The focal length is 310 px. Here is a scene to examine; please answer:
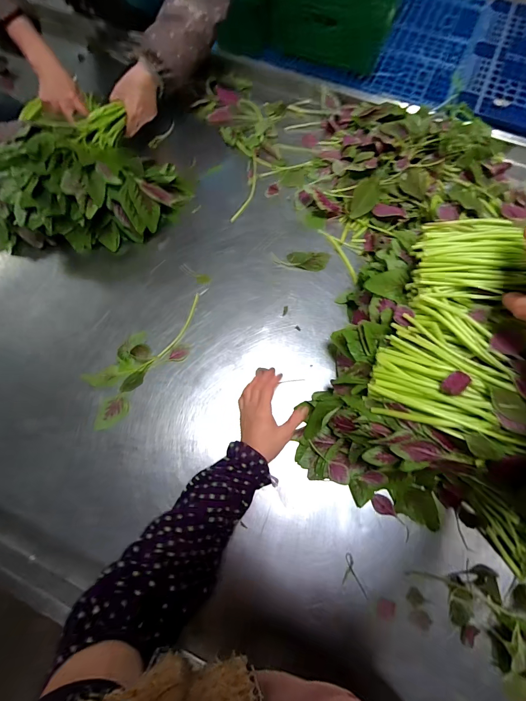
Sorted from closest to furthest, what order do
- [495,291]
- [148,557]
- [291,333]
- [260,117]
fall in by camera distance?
[148,557] < [495,291] < [291,333] < [260,117]

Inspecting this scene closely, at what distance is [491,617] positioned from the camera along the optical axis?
16.93 inches

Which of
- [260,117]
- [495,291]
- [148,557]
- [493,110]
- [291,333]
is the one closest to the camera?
[148,557]

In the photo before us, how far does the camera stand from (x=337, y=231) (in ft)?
2.148

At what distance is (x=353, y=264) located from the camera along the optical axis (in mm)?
605

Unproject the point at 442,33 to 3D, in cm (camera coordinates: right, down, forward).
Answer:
(97.1, -172.1, 166.8)

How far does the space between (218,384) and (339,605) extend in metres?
0.374

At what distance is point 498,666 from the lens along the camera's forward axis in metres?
0.414

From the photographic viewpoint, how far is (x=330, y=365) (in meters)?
0.553

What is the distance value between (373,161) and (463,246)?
0.293m

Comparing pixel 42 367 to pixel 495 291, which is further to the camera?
pixel 42 367

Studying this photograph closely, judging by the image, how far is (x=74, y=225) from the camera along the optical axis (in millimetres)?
599

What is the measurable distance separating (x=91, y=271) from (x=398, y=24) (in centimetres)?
221.0

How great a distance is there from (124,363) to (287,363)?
289mm

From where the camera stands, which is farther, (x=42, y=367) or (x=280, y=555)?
(x=42, y=367)

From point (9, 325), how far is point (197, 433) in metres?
0.398

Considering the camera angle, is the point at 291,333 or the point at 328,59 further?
the point at 328,59

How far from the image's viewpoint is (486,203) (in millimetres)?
626

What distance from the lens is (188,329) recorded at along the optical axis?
1.880ft

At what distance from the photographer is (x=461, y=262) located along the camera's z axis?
430 millimetres

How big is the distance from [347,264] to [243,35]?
5.645 feet

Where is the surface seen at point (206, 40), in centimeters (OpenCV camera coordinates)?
(-11.4, -62.4, 61.9)

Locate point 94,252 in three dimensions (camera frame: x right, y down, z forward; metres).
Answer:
(-0.349, -0.203, 0.636)
